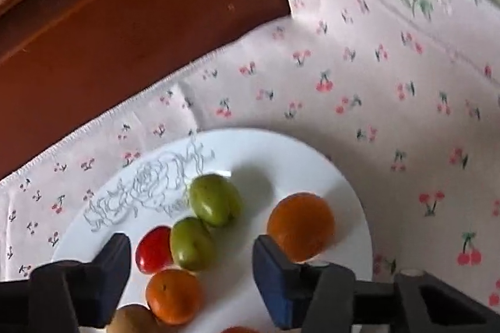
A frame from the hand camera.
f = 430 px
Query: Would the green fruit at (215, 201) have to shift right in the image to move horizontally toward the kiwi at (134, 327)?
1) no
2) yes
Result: 1)
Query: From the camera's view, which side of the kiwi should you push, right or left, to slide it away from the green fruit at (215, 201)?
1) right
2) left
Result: 1)
